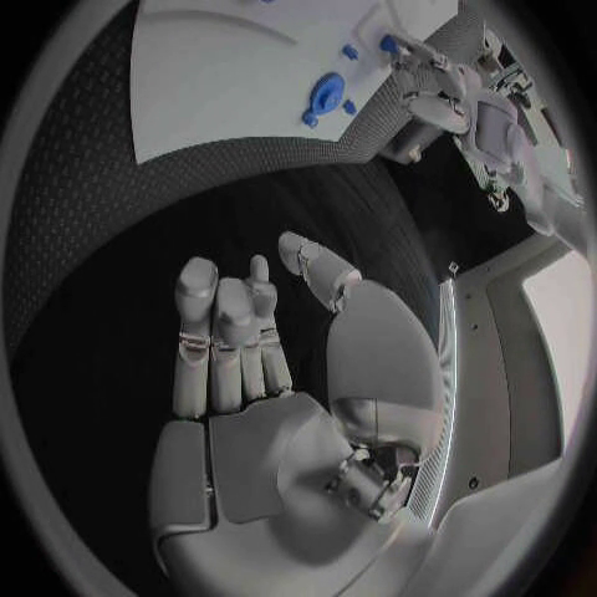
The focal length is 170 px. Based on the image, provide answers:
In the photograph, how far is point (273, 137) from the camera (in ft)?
0.689

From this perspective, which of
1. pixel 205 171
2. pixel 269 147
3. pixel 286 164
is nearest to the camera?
pixel 205 171

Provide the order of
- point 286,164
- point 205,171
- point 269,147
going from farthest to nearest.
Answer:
point 286,164 > point 269,147 > point 205,171

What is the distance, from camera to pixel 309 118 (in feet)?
0.645

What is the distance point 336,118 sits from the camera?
0.249 metres

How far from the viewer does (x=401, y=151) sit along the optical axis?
102.9cm

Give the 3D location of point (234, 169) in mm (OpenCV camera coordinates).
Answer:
(-90, -158, 218)

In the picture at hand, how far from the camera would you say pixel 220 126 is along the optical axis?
138 millimetres

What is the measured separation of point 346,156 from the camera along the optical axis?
0.444 meters

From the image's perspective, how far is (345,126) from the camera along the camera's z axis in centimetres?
28.5

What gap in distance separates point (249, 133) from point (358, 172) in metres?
1.725

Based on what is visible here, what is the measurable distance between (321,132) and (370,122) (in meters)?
0.197

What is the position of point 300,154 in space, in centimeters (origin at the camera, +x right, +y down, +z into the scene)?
(1.4, -24.0, 30.0)

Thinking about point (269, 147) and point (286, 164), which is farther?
point (286, 164)

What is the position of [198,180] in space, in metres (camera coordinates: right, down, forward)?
(-0.128, -0.127, 0.183)

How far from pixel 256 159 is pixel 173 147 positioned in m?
0.143

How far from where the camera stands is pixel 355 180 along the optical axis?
140.2cm

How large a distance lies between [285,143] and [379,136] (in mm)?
445

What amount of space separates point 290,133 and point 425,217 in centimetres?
318.4

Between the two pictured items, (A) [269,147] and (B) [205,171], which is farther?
(A) [269,147]

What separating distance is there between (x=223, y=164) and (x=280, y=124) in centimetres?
9.5

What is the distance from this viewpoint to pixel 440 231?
2193 millimetres
